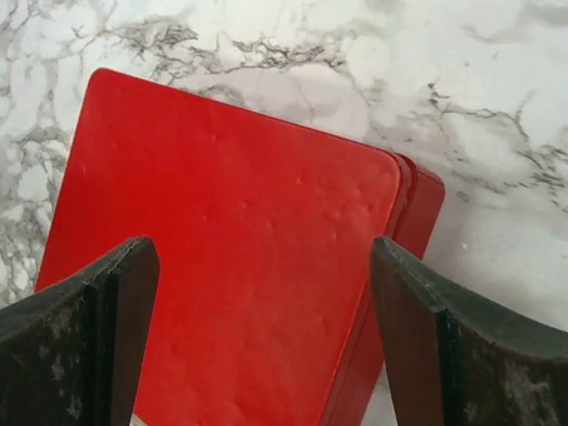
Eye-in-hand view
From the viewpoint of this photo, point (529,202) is 26.1 centimetres away.
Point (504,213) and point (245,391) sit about 16.8 centimetres from each other.
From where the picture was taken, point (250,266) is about 26.3 centimetres away.
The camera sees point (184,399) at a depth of 28.2 centimetres.
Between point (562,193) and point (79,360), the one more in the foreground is point (79,360).
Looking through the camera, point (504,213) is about 26.6 centimetres away.
